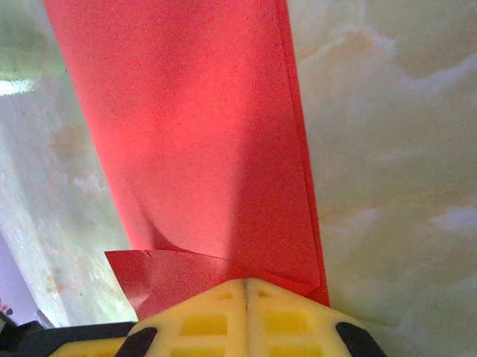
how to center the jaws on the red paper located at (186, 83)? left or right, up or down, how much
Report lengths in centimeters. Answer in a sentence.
The gripper is lined up with the red paper located at (186, 83) once it moves 1.6 centimeters to the left and 6.3 centimeters up.
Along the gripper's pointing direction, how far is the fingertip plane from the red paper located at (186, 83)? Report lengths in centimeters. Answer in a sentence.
The along-axis distance from the fingertips to the red paper located at (186, 83) works out to 1.4 centimeters.
